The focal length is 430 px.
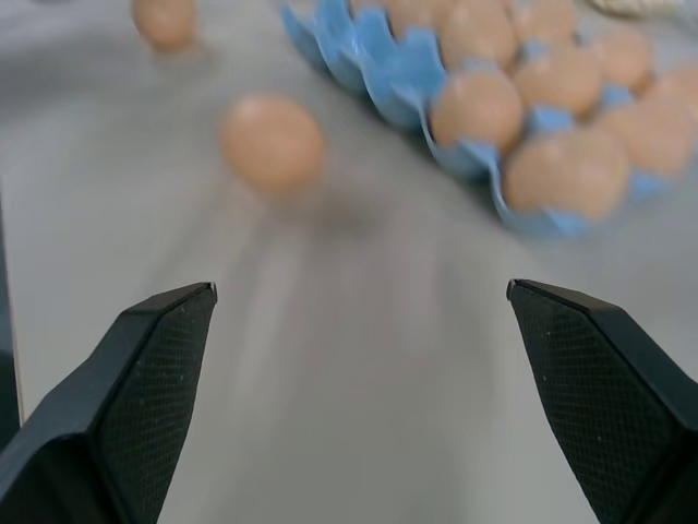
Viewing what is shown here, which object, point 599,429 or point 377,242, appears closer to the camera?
point 599,429

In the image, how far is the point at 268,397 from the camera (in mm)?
141

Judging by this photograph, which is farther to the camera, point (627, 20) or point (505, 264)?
point (627, 20)

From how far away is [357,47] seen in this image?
269 millimetres

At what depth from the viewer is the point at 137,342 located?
2.63 inches

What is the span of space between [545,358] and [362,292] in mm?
94

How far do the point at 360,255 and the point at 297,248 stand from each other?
0.092ft

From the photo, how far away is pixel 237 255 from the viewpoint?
0.19 meters

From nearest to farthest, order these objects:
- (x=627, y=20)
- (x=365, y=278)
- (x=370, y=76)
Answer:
1. (x=365, y=278)
2. (x=370, y=76)
3. (x=627, y=20)

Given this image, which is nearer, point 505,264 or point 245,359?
point 245,359

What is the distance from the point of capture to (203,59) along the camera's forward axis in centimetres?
31.5

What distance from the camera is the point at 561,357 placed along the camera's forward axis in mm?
81

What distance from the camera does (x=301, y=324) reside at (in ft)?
0.54

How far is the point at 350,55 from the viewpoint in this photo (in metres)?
0.26

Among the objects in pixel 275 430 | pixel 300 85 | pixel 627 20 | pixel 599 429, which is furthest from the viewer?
pixel 627 20

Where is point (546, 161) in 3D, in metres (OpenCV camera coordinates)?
(0.081, -0.039, 0.169)

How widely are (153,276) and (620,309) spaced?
164 mm

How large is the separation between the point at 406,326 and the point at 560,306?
0.08 meters

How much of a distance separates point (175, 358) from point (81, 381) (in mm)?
18

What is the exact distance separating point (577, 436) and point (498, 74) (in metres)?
0.17

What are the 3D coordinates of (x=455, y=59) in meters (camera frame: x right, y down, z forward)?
(0.065, -0.116, 0.248)

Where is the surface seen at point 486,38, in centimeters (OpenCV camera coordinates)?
(8.2, -12.7, 24.4)

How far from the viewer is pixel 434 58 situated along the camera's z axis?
0.24 m
